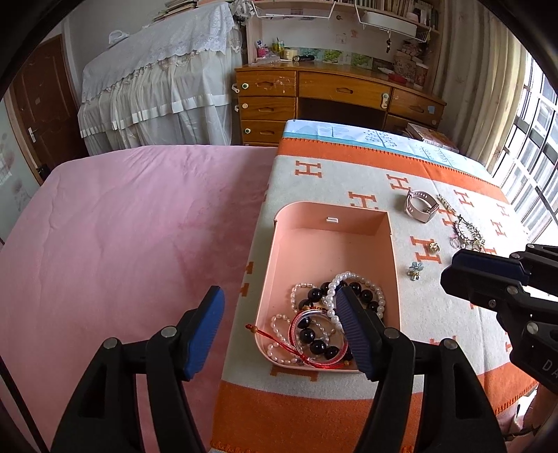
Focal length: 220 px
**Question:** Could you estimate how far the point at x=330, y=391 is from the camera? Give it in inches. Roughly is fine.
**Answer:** 6 inches.

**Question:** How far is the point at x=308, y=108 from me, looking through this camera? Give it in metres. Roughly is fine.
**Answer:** 1.11 metres.

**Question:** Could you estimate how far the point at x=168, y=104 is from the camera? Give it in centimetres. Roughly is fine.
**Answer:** 98 centimetres.

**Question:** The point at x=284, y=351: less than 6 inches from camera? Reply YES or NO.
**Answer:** NO.

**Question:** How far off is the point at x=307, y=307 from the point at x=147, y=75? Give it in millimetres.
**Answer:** 1522 millimetres.

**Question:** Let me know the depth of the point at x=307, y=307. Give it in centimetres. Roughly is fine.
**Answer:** 20 centimetres.

